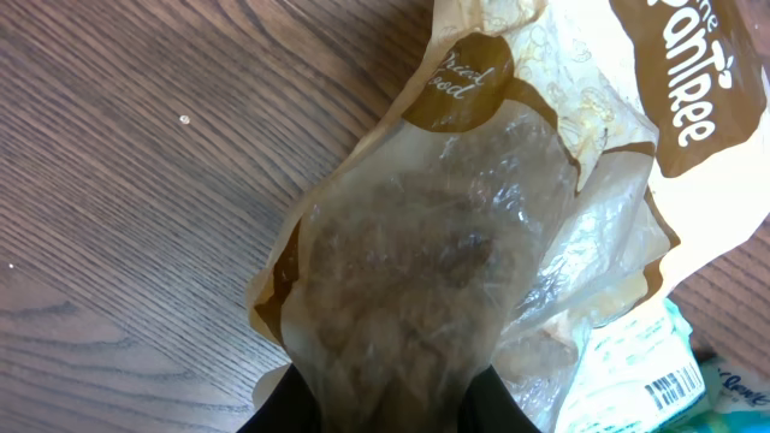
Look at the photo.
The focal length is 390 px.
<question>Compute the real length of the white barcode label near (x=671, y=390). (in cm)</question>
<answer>2.3</answer>
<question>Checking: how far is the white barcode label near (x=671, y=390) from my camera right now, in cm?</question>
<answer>16.8</answer>
